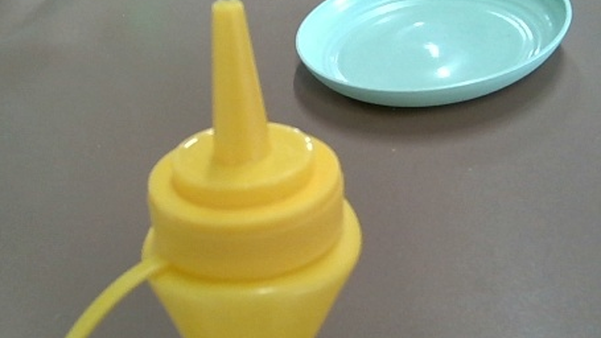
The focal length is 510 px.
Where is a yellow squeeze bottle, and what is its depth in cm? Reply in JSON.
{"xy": [255, 239], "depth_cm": 8.9}
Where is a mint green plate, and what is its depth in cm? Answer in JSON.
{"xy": [433, 34], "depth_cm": 40.2}
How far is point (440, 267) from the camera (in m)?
0.246
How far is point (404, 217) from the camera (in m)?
0.274
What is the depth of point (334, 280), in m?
0.097
